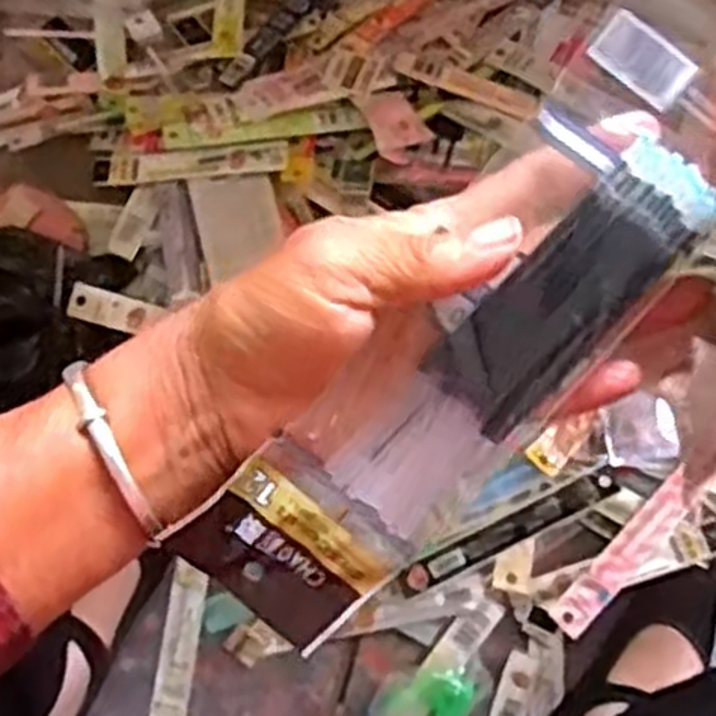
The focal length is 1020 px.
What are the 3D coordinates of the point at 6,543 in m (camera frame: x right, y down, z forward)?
(-0.101, 0.053, 0.293)

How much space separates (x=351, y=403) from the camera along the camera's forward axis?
30.0cm

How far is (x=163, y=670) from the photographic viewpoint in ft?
2.443

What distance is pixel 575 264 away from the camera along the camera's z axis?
292mm

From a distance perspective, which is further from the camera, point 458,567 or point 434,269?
point 458,567

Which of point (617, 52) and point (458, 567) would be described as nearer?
point (617, 52)

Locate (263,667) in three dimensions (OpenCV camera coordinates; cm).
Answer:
(-6.9, 22.1, 75.3)

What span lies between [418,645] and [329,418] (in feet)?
1.655

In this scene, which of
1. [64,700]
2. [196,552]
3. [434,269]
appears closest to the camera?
[434,269]

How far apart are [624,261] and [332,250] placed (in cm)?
8.3

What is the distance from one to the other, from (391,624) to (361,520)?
47.1 centimetres

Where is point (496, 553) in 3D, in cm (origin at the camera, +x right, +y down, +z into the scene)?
(10.0, 14.1, 76.2)

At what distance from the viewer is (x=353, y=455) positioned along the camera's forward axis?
0.305 metres

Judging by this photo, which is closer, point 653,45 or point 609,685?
point 653,45

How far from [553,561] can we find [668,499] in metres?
0.097

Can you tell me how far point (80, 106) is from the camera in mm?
867

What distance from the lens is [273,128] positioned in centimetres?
81.9

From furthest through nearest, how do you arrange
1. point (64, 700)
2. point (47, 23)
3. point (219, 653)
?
point (47, 23)
point (219, 653)
point (64, 700)

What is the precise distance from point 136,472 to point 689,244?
17.1cm

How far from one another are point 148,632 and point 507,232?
56.6cm

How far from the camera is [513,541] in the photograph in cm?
76.1

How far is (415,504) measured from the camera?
311mm

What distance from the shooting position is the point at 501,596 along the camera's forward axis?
76.6 centimetres
